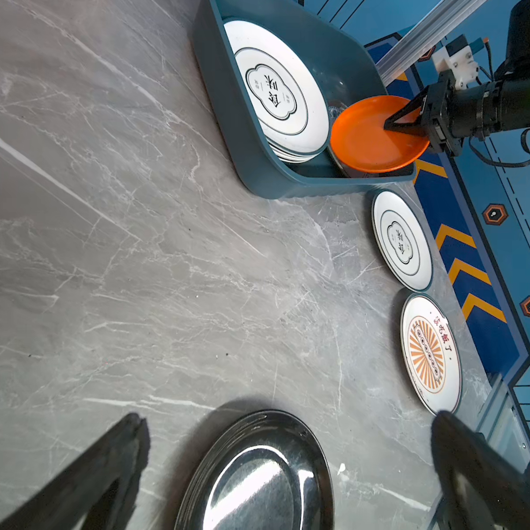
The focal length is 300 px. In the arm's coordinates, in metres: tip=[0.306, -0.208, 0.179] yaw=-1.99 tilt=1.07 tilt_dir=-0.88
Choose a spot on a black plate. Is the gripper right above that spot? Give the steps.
Black plate: at (260, 484)
Going straight down, the gripper lands at: (136, 421)
Offset right in the image: about 0.107 m
Offset up in the image: about -0.048 m
Image right, in the arm's axes = (cos(yaw), sin(yaw)) = (cos(-1.99), sin(-1.99)) = (-0.407, -0.913)
Image up, in the arm's axes = (-sin(yaw), cos(yaw)) = (0.913, -0.407)
Move = offset right * image right + offset up * image up = 0.107 * (-0.407, -0.913) + (-0.048) * (0.913, -0.407) = (-0.087, -0.078) m
New position = tip + move = (0.306, -0.208) + (-0.087, -0.078) = (0.219, -0.286) m
Length of the move = sqrt((-0.087)^2 + (-0.078)^2) = 0.117 m
Lined up (within 0.02 m)? 0.117 >= 0.02, so no
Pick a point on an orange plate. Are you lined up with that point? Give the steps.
Orange plate: at (375, 149)
Going straight down, the gripper lands at: (136, 421)
Offset right in the image: about 0.251 m
Offset up in the image: about 0.336 m
Image right, in the arm's axes = (cos(yaw), sin(yaw)) = (cos(-1.99), sin(-1.99)) = (-0.407, -0.913)
Image up, in the arm's axes = (-sin(yaw), cos(yaw)) = (0.913, -0.407)
Move = offset right * image right + offset up * image up = 0.251 * (-0.407, -0.913) + 0.336 * (0.913, -0.407) = (0.205, -0.366) m
New position = tip + move = (0.306, -0.208) + (0.205, -0.366) = (0.511, -0.574) m
Length of the move = sqrt(0.205^2 + (-0.366)^2) = 0.420 m
Lined up (within 0.02 m)? 0.420 >= 0.02, so no
